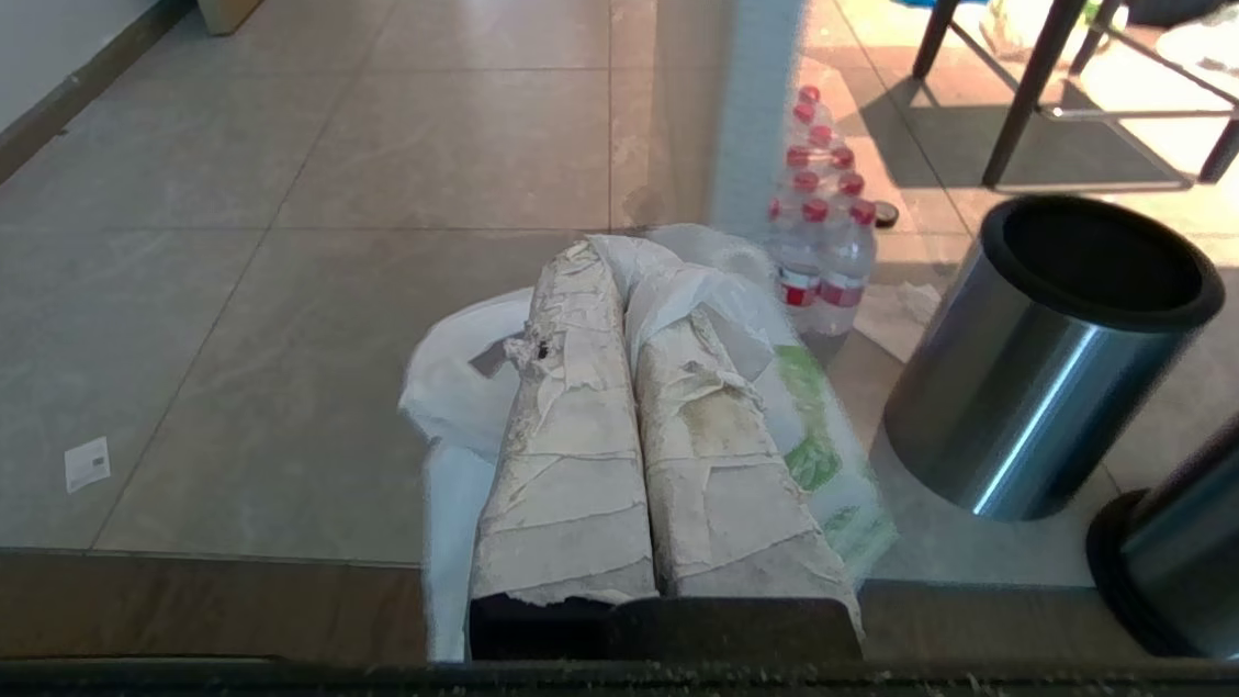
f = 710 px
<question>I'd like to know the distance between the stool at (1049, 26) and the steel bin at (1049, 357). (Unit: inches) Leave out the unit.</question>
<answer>27.7</answer>
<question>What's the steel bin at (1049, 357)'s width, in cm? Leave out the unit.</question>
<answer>21.4</answer>
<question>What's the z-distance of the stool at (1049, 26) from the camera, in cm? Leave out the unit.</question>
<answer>109.3</answer>
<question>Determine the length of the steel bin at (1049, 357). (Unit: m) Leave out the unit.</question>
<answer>0.373</answer>
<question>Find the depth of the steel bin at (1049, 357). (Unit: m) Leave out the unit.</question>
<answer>0.674</answer>
